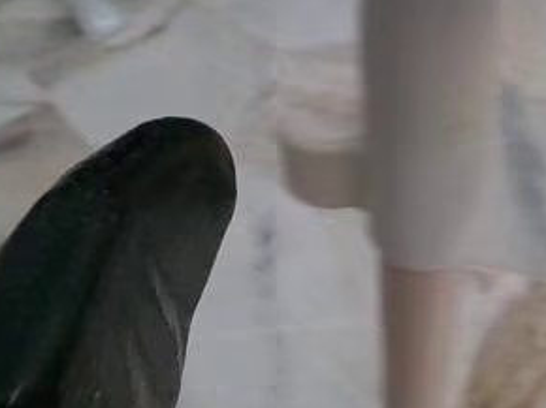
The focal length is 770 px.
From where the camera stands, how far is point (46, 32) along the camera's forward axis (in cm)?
118.3

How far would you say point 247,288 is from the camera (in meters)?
0.90

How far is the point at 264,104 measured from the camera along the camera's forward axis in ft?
3.50

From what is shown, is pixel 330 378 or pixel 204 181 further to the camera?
pixel 330 378

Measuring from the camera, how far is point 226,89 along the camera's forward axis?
42.90 inches

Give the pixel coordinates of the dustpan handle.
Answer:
(426, 155)

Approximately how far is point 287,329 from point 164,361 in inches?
31.43

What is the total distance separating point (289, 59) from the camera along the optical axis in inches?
44.11

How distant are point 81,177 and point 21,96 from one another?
3.553 ft

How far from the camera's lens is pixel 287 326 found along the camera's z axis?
2.857 feet

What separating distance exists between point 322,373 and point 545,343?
0.25 meters

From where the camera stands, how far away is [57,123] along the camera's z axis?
107.3cm

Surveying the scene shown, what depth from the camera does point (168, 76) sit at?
3.647 ft

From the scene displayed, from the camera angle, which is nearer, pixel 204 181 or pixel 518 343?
pixel 204 181

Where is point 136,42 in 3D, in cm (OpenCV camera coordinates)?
(-19.7, -24.0, 115.9)

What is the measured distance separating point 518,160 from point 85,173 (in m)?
0.97

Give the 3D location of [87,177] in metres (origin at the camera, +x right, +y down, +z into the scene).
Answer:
(-0.019, -0.003, 0.082)
